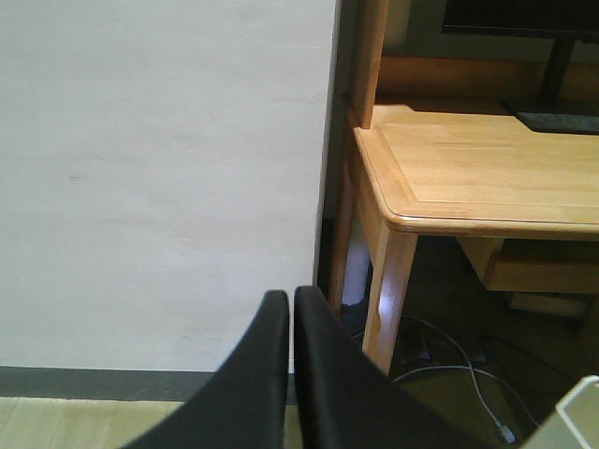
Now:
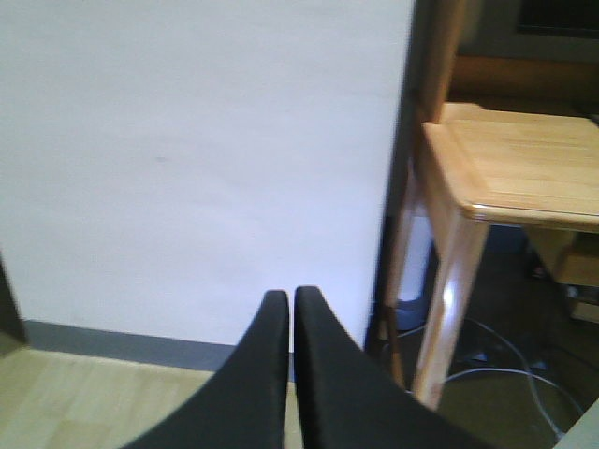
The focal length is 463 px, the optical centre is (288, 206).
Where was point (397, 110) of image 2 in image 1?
[325, 116]
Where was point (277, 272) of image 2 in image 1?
[214, 291]
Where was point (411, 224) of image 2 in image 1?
[349, 228]
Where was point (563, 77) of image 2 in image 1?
[489, 76]
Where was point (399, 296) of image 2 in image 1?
[343, 301]
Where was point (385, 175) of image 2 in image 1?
[317, 183]
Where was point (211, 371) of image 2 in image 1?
[149, 398]
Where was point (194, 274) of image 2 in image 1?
[122, 297]
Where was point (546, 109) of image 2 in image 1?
[473, 110]
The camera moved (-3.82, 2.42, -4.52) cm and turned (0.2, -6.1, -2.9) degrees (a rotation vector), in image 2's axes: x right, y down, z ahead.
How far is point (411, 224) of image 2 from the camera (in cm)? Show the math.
Same point in image 1: (349, 228)
Lens distortion: small
Without the rotation = (349, 228) rotated by (-0.2, 6.1, 2.9) degrees = (399, 234)
Parallax in x = 399 - 411 = -12 px
Pixels from centre = 399 - 288 = 111 px
Depth = (focal length × move right - pixels from centre × move ahead) / parallax = (463 × (-3.82) - 111 × (-4.52)) / (-12) = (-1768.66 - (-501.72)) / (-12) = -1266.94 / (-12) = 105.6 cm
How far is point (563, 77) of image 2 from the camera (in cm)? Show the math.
Same point in image 1: (489, 76)
Lens distortion: small
Without the rotation = (489, 76) rotated by (-0.2, 6.1, 2.9) degrees = (557, 83)
Parallax in x = 557 - 563 = -6 px, too small to triangulate
Estimated depth ≈ 97.7 cm
